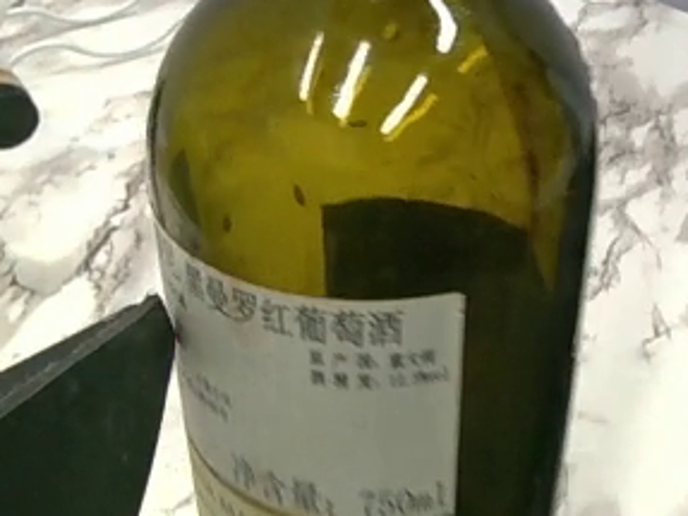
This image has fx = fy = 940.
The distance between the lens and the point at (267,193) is 124 millimeters.
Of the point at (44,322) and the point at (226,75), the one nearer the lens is the point at (226,75).
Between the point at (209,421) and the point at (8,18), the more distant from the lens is the point at (8,18).
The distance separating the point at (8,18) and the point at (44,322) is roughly 226 millimeters.
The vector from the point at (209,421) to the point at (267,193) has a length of 43 millimeters.
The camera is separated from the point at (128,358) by 138 millimeters.
